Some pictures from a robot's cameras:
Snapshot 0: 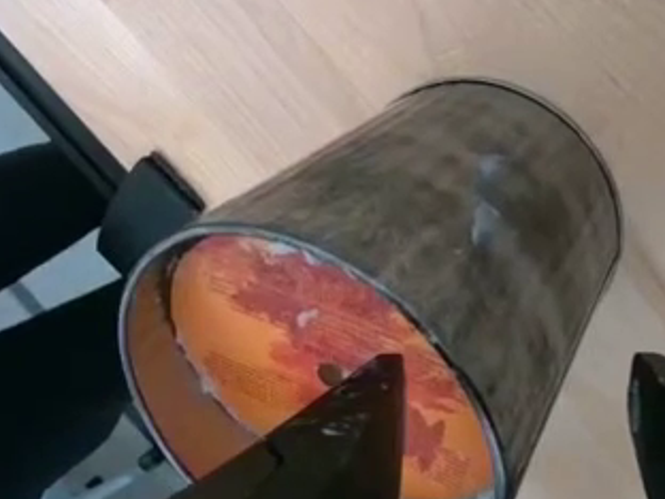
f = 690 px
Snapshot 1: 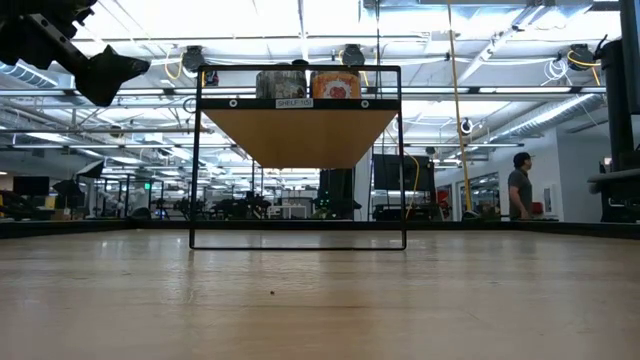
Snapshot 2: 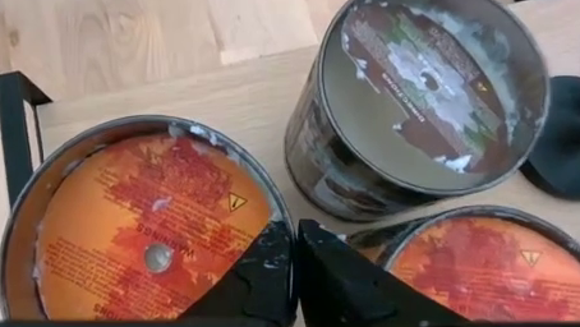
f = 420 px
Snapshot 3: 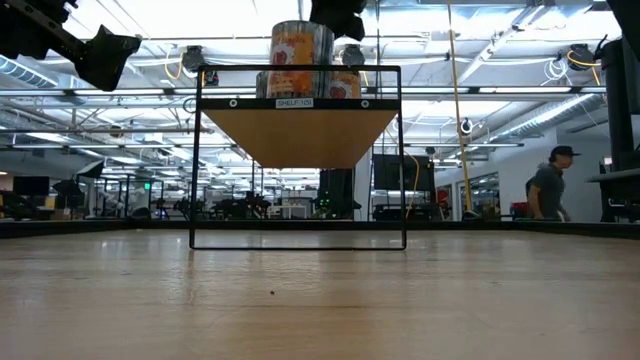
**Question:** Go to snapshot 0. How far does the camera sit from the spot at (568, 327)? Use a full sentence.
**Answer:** The spot at (568, 327) appears at a camera distance of 134 mm.

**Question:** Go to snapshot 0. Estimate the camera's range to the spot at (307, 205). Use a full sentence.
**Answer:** The z-distance from the camera to the spot at (307, 205) is 115 mm.

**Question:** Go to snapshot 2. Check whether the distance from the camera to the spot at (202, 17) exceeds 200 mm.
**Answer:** yes

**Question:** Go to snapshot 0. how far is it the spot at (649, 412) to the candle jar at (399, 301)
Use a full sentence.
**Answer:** Measured in 3D, the distance from the spot at (649, 412) to the candle jar at (399, 301) is 39 mm.

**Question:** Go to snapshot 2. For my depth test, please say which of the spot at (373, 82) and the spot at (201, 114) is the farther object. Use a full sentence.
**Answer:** Of the spot at (373, 82) and the spot at (201, 114), the one with the larger depth is the spot at (201, 114).

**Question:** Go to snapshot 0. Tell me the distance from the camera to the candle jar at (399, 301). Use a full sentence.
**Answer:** The camera sees the candle jar at (399, 301) at a depth of 103 mm.

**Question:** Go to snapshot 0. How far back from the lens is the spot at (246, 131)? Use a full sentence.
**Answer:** The camera is separated from the spot at (246, 131) by 224 mm.

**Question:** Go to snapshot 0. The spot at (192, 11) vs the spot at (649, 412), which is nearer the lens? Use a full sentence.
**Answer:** Between the spot at (192, 11) and the spot at (649, 412), the lens is nearest to the spot at (649, 412).

